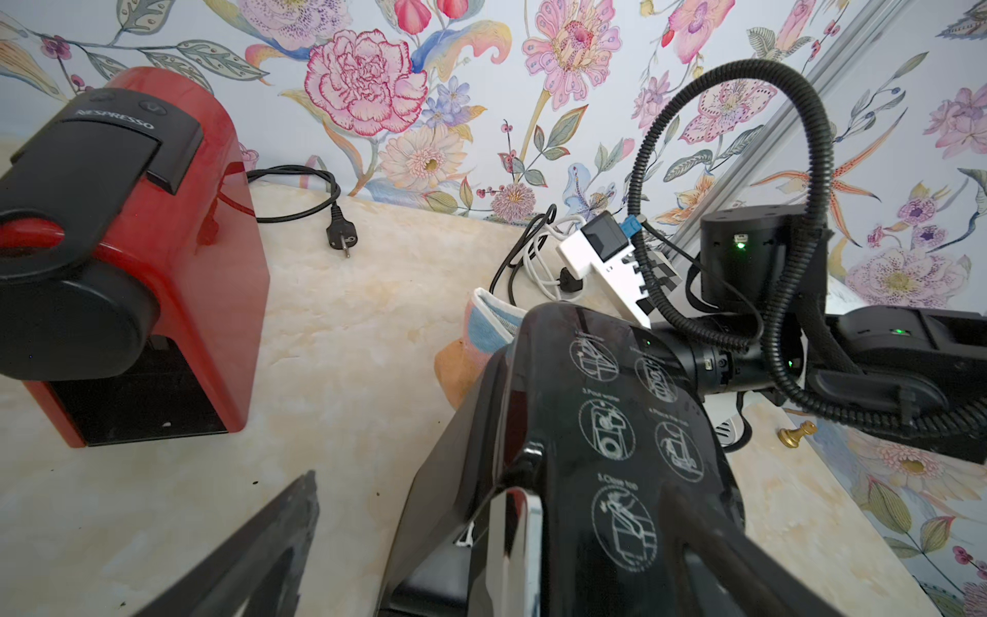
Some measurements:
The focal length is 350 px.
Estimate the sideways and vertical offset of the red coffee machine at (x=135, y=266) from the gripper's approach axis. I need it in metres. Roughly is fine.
Aligning the claw with the red coffee machine at (x=135, y=266) in the gripper frame takes 0.17 m to the left and 0.03 m up.
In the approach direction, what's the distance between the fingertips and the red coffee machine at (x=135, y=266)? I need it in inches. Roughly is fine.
4 in forward.
